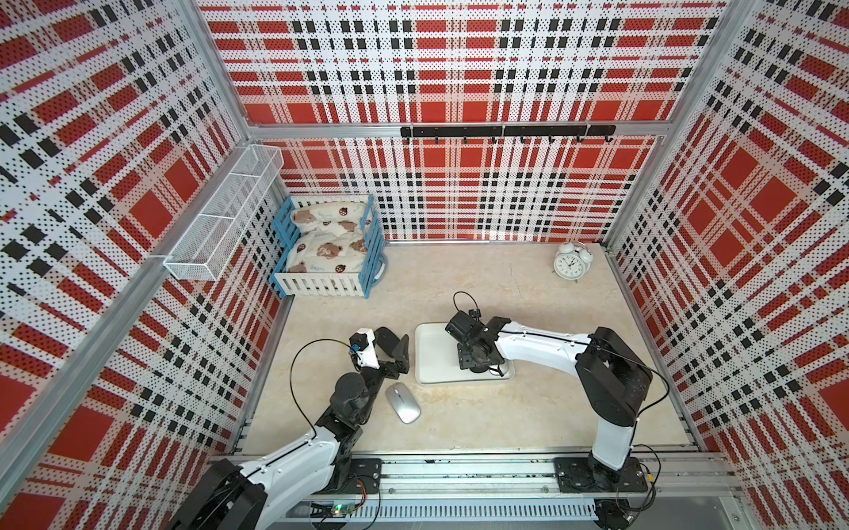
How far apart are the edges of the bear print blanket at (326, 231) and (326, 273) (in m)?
0.18
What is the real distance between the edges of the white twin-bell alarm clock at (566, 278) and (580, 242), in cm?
13.3
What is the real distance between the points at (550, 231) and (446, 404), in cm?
76.3
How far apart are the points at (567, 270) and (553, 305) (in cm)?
14.0
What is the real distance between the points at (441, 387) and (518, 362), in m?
0.23
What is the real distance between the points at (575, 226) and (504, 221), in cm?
26.9
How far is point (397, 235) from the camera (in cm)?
127.8
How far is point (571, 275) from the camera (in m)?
1.09
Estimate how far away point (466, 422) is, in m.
0.83
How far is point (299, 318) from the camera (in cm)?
102.5
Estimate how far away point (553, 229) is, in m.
1.24
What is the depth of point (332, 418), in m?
0.67
